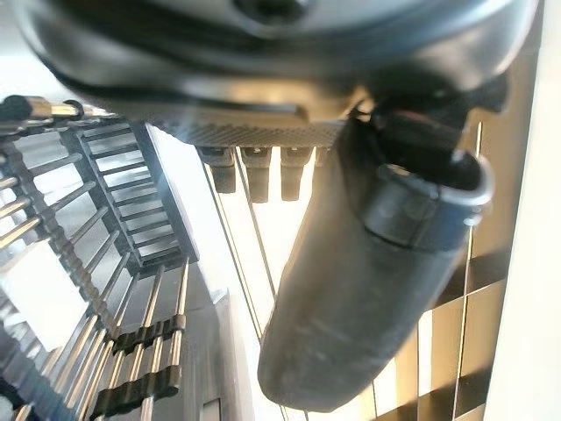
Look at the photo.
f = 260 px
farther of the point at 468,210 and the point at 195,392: The point at 195,392
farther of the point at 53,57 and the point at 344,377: The point at 344,377
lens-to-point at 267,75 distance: 4.8 cm
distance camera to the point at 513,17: 4.0 cm
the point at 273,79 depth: 4.9 cm
